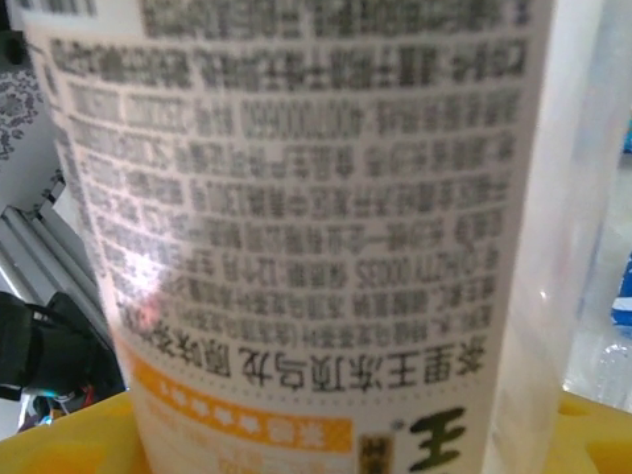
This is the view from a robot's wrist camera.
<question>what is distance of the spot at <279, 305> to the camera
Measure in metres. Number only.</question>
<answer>0.045</answer>
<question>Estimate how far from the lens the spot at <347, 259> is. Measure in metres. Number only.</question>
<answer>0.042</answer>
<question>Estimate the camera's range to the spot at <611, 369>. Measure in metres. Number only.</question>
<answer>0.307</answer>
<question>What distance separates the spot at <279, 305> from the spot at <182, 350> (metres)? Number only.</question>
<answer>0.012</answer>
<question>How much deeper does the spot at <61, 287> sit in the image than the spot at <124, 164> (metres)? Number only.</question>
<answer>0.568</answer>
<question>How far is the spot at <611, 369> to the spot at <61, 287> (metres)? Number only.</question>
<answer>0.564</answer>
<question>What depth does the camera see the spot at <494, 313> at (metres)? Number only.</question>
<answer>0.047</answer>
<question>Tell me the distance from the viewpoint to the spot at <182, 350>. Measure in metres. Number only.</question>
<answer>0.050</answer>
